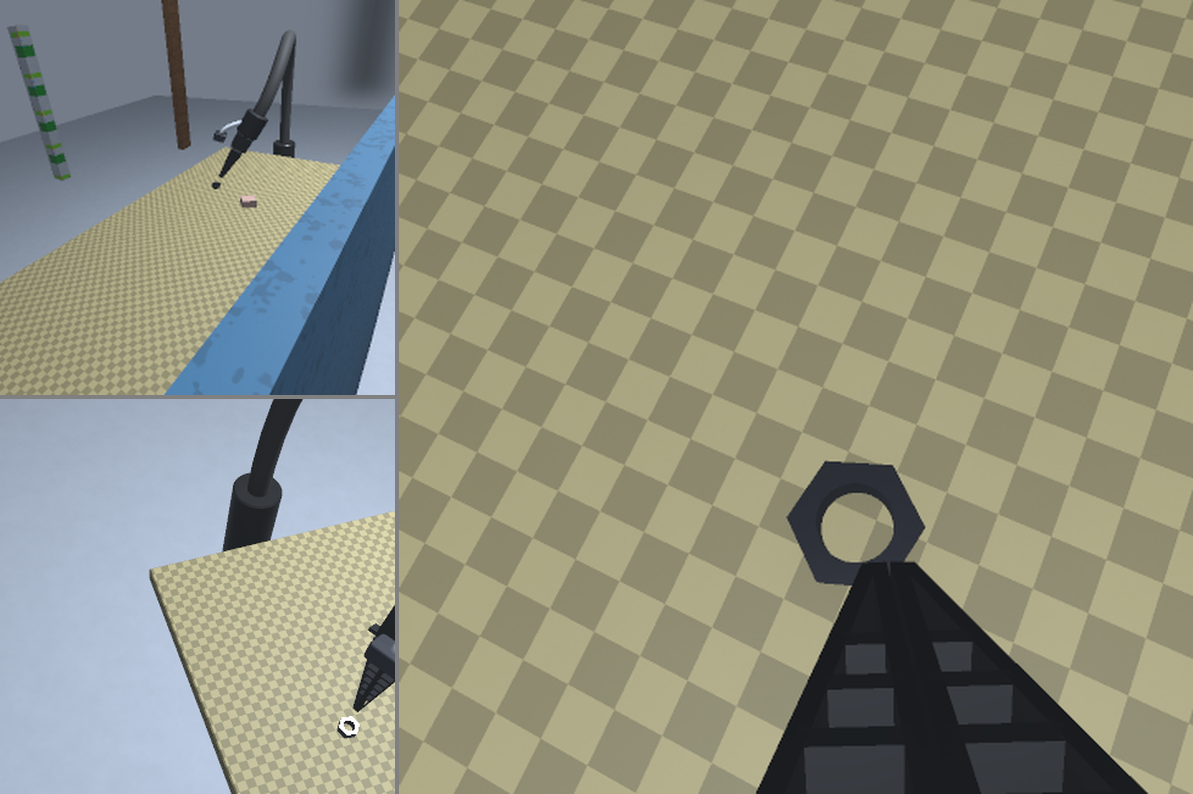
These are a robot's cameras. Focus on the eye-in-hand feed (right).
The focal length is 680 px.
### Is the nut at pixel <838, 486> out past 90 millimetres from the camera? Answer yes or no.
yes

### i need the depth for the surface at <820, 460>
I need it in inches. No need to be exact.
approximately 6 inches

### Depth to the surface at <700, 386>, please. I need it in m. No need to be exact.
approximately 0.17 metres

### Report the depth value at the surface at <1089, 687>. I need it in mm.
approximately 143 millimetres

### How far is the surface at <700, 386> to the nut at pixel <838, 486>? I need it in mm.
approximately 47 millimetres

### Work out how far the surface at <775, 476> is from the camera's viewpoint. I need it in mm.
approximately 164 millimetres

